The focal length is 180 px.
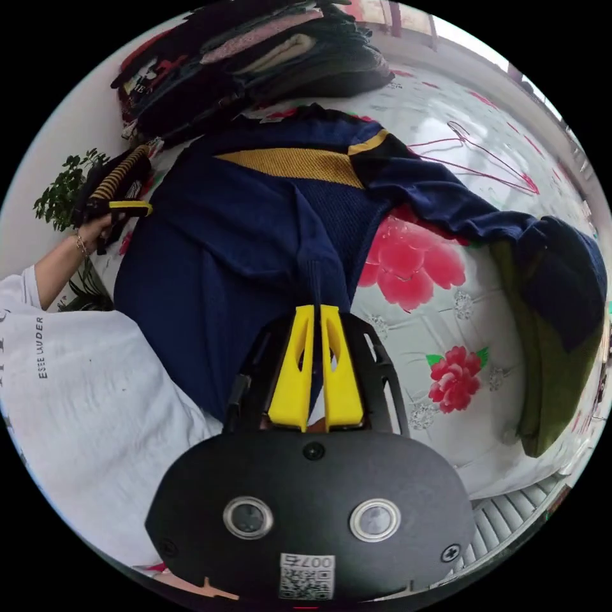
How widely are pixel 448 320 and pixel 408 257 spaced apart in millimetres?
84

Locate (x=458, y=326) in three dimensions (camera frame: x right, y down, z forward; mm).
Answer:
(170, 15, 158)

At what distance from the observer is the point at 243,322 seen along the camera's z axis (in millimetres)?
205

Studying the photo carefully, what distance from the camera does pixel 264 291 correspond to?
203 mm

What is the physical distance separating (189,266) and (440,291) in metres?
0.335

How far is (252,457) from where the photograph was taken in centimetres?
4.2

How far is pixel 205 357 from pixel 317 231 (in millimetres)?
207

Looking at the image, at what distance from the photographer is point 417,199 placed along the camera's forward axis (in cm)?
16.5

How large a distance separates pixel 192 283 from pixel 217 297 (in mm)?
58

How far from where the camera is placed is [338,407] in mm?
62

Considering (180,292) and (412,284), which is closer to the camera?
(412,284)

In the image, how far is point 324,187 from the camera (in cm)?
20.2

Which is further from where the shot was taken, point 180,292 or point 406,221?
point 180,292

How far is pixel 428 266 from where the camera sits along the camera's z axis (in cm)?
17.3

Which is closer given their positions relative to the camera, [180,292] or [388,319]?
[388,319]

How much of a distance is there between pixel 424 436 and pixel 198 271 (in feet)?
1.177

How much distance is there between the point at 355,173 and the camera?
0.194 metres

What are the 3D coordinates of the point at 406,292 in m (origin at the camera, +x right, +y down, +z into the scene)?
(0.107, -0.021, 0.176)

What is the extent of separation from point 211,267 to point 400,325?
0.795 ft

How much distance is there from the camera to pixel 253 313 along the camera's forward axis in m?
0.203

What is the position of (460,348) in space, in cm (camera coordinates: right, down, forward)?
(17.2, 4.0, 15.5)
